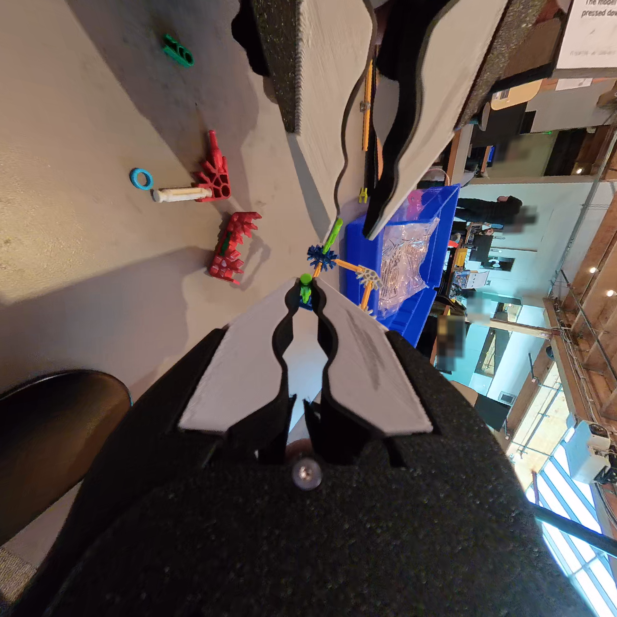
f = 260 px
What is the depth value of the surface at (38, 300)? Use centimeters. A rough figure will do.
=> 11 cm.
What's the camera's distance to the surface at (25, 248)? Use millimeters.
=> 100 mm.
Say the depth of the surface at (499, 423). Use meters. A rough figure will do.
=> 2.14 m.
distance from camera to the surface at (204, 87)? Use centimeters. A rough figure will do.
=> 14 cm.
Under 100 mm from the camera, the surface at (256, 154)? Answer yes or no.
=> No.
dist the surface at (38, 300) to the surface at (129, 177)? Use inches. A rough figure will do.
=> 3 in.
